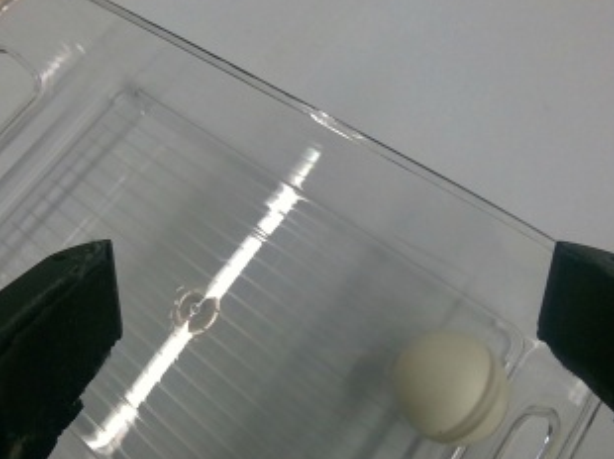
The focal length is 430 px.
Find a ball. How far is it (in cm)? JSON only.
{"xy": [450, 384], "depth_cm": 15.3}
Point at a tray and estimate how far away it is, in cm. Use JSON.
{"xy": [288, 218], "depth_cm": 22.0}
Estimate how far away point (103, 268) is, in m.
0.081
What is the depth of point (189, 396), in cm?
19.9
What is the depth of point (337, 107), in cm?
23.8
